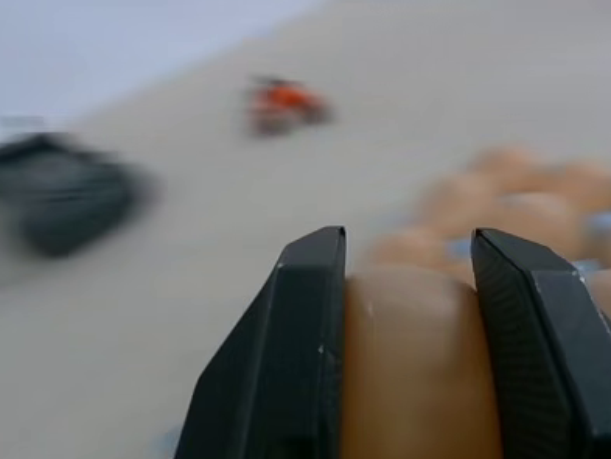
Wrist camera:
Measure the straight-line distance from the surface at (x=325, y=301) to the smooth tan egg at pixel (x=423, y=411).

1.9 centimeters

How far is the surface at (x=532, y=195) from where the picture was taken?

24.3 centimeters

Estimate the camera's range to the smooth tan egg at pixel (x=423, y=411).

7.6 centimeters

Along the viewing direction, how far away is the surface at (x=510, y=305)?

7.6 centimeters

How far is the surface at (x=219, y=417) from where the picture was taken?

6.3 centimeters

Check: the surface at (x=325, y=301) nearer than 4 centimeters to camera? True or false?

false

